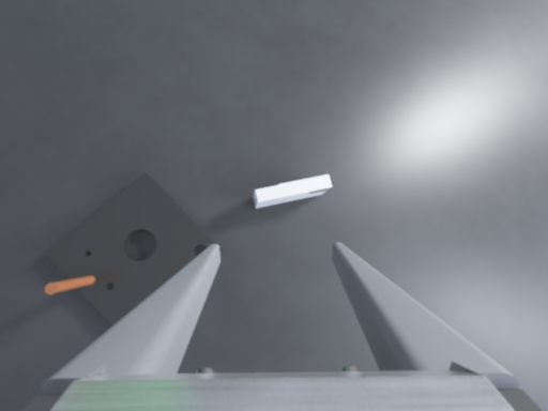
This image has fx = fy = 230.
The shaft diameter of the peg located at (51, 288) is 0.008 metres.
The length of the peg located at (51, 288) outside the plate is 0.043 metres.
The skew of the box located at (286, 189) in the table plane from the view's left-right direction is 13 degrees.
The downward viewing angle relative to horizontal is 78 degrees.
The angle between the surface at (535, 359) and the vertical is 90 degrees.
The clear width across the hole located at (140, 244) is 0.030 metres.
